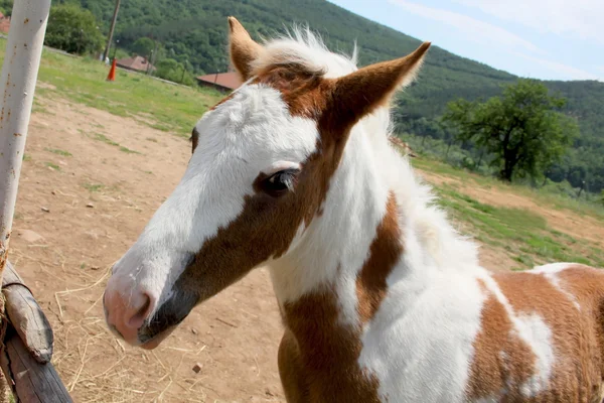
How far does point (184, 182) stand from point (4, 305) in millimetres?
1372

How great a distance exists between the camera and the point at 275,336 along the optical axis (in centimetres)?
429

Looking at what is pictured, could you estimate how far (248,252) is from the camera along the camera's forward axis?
1746 mm

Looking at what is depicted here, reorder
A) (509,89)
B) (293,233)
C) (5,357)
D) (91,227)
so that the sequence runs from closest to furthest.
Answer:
(293,233)
(5,357)
(91,227)
(509,89)

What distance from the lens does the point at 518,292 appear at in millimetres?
2520

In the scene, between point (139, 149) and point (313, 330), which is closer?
point (313, 330)

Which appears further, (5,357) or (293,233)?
(5,357)

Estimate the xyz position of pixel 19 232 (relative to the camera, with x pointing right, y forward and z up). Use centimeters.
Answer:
(-273, 443, -30)

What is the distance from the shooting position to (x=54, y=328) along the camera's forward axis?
3.39 meters

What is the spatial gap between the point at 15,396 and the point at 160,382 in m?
1.30

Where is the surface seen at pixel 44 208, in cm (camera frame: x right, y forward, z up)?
(-287, 512, -7)

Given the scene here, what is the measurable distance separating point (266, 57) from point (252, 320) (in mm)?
3002

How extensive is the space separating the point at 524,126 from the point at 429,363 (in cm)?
4150

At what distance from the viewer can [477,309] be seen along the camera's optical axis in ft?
7.32

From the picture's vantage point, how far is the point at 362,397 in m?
1.92

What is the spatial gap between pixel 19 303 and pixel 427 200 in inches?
82.5

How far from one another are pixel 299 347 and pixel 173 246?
0.87m

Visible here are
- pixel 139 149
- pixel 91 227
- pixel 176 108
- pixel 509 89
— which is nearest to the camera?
pixel 91 227

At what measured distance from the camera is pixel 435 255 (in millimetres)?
2277

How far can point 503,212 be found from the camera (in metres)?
14.3

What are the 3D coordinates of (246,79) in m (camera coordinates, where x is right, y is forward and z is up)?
(-0.28, 2.27, 0.61)

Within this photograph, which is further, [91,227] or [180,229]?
[91,227]

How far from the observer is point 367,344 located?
198 centimetres
